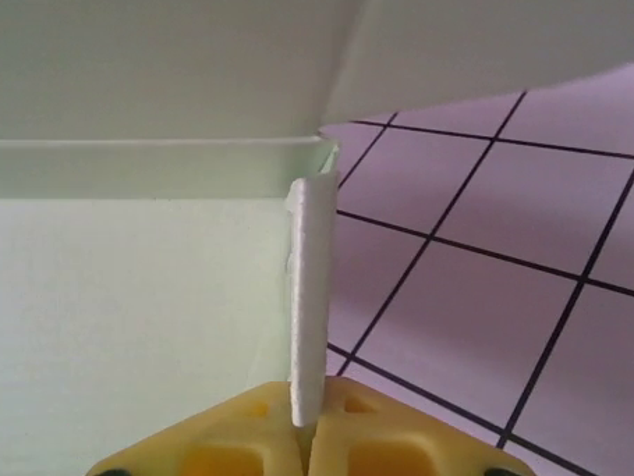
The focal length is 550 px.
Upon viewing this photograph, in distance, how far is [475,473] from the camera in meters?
0.064

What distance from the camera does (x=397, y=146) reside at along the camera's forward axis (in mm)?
458

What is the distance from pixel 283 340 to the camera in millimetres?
113

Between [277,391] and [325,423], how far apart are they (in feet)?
0.041

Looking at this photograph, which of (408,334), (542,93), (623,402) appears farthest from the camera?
(542,93)

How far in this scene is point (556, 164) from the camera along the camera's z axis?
1.242 ft

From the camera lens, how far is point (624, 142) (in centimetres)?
36.8

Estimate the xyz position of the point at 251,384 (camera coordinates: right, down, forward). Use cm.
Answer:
(-1.3, 2.9, 11.2)

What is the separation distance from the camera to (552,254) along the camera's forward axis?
33.6 centimetres

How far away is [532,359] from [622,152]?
161 millimetres

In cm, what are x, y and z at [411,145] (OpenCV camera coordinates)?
(7.7, -7.6, 45.2)

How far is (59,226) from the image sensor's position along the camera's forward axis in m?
0.110

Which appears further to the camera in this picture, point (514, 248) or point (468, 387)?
point (514, 248)

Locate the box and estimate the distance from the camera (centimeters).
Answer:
(57, 287), 11.1 centimeters

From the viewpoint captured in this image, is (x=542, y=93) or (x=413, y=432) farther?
(x=542, y=93)

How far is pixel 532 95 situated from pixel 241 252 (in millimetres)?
388

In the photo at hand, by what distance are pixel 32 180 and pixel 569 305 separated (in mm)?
286

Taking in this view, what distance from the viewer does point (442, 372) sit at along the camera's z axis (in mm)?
316
